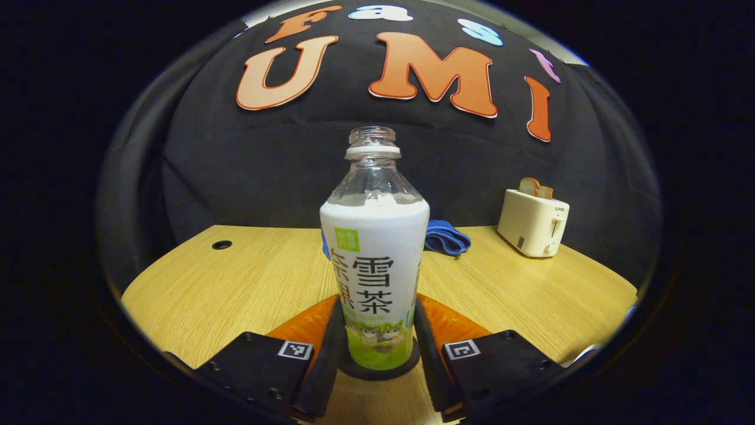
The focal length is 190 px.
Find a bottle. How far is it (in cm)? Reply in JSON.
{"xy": [376, 210], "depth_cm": 7.4}
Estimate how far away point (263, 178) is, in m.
0.369
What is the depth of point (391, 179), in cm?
8.7
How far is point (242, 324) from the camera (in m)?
0.129
